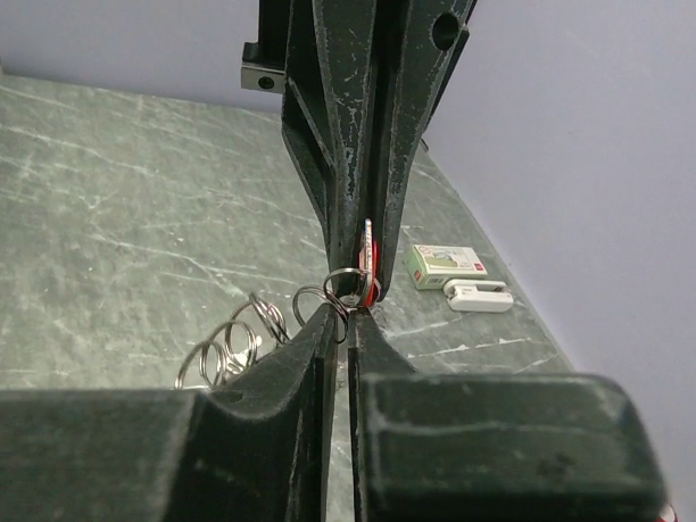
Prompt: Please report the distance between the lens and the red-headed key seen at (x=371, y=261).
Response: 0.133 m.

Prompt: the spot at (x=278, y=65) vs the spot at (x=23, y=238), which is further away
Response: The more distant is the spot at (x=23, y=238).

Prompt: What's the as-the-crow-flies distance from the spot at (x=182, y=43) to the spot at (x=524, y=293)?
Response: About 0.665 m, straight-line.

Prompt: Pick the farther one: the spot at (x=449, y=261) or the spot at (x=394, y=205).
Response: It's the spot at (x=449, y=261).

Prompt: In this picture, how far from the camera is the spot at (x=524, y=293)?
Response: Estimated at 0.714 m.

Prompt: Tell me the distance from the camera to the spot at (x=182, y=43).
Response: 0.689 m or so.

